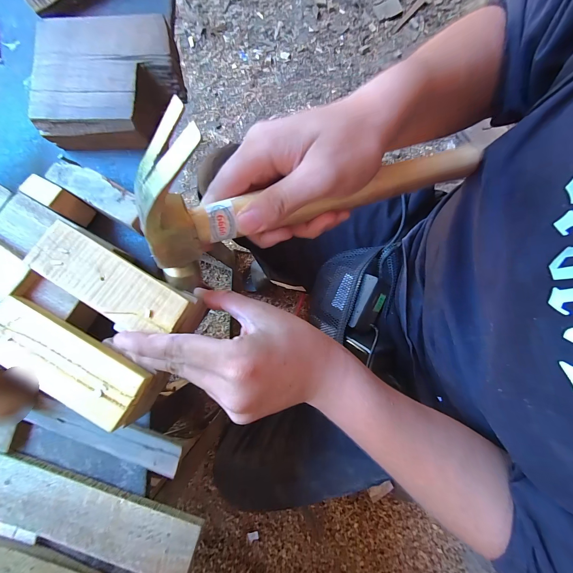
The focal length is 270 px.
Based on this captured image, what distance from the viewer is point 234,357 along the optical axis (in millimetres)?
168

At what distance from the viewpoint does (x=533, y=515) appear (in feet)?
0.64

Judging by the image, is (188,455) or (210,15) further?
(210,15)

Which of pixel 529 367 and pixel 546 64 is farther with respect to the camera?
pixel 546 64

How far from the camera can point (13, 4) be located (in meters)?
0.27

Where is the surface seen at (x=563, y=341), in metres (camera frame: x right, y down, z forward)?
(0.159, 0.031, 0.152)

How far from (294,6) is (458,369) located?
5.233 ft

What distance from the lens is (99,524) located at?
217 millimetres

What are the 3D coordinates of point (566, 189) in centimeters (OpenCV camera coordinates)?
(16.5, -5.7, 15.7)

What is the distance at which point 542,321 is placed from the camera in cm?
16.2

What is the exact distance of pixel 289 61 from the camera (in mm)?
1118

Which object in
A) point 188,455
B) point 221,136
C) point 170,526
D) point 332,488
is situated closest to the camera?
point 170,526

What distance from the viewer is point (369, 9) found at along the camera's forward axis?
1.14 meters

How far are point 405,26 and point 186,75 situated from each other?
94.7 centimetres

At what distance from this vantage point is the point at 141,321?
0.625 feet

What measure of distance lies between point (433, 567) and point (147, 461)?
96.7 cm

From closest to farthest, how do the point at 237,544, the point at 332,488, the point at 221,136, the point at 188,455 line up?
the point at 332,488 < the point at 188,455 < the point at 237,544 < the point at 221,136

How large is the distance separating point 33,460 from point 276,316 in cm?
24.5

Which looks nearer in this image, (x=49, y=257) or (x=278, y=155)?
(x=278, y=155)

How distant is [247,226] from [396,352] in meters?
0.26

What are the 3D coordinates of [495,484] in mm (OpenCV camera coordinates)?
(167, 158, 213)

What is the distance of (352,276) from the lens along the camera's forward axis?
36.8cm

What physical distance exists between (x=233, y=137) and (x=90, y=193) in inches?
39.05
